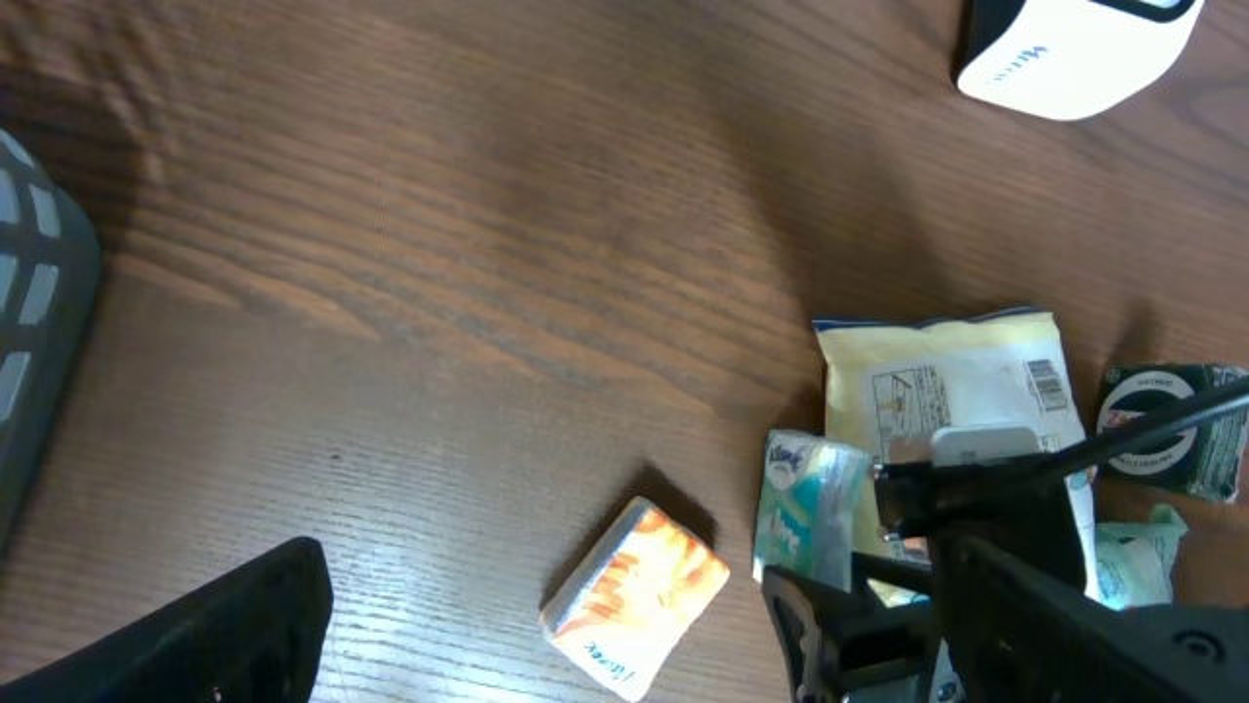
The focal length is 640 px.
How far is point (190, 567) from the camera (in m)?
0.269
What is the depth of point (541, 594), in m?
0.298
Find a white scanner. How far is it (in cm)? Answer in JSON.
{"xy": [1064, 55], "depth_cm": 30.0}
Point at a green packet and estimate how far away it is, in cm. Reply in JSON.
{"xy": [812, 467], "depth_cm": 27.4}
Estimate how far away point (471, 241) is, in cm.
29.2
